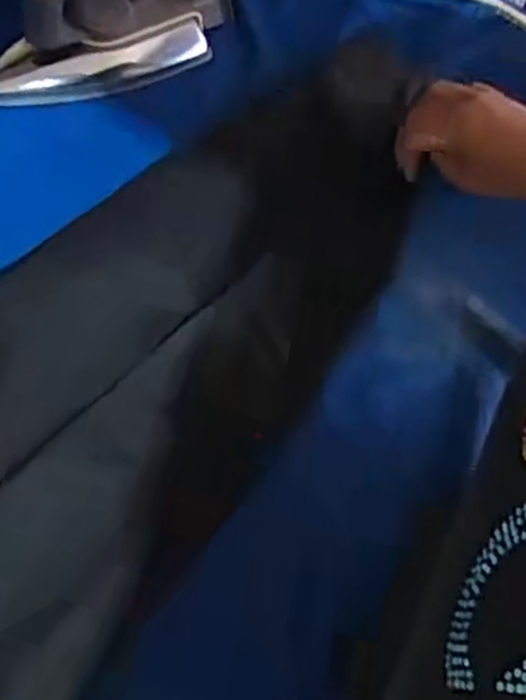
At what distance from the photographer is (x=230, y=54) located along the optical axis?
62.1 centimetres

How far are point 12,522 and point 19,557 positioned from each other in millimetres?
18

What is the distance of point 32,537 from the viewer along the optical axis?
43.5 centimetres

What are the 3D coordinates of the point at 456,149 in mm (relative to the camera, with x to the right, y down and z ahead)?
(127, -132, 502)

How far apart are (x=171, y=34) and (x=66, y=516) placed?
0.378 m

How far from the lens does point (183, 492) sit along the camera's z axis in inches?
18.17

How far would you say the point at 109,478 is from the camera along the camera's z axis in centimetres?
45.2

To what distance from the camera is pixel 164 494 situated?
45.9 centimetres

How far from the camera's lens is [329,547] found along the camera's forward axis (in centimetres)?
47.2

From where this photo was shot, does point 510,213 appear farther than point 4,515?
Yes

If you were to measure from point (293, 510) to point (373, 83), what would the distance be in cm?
38.8

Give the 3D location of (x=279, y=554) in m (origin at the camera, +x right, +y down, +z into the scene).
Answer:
(0.007, 0.113, 0.467)

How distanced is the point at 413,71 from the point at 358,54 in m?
0.050

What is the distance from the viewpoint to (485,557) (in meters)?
0.229

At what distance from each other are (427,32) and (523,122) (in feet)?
0.665

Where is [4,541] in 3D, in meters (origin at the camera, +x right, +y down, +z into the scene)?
(-0.143, 0.104, 0.432)

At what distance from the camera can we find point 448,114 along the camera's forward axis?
503mm

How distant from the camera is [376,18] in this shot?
64.7 centimetres
